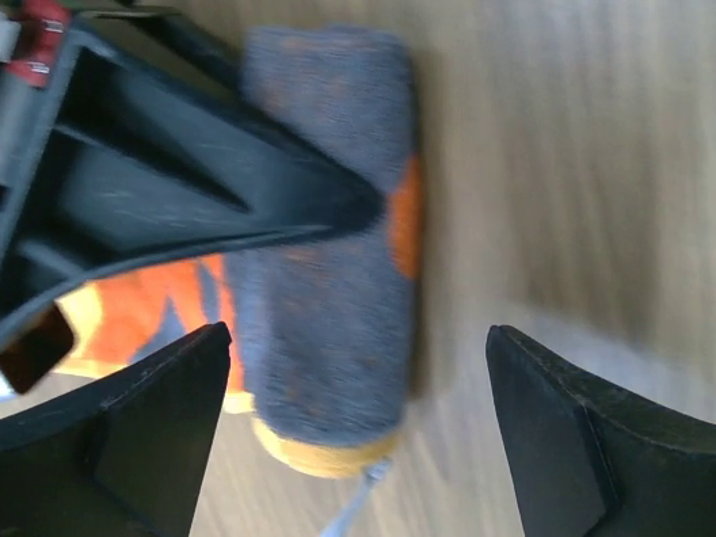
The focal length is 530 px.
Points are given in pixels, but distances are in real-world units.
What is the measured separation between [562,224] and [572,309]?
0.026m

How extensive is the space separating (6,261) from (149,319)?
3.98 inches

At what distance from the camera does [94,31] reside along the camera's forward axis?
0.122 meters

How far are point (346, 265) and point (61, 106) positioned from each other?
0.082m

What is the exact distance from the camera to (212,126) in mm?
135

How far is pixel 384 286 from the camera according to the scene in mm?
160

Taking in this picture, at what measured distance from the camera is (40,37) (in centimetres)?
12.3

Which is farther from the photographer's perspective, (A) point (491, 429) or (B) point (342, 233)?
(A) point (491, 429)

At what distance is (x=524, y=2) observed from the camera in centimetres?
13.5

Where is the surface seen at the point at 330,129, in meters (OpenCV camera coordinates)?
(-0.008, -0.039, 0.149)

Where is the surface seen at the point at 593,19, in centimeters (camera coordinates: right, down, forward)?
(5.8, -6.1, 12.8)

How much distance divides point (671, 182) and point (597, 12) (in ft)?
0.150

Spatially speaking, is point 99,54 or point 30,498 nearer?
point 30,498

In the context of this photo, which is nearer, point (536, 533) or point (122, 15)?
point (536, 533)

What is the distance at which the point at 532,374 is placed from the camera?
10.6 cm

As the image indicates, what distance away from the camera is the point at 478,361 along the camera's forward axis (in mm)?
174

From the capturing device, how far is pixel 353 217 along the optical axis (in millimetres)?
148
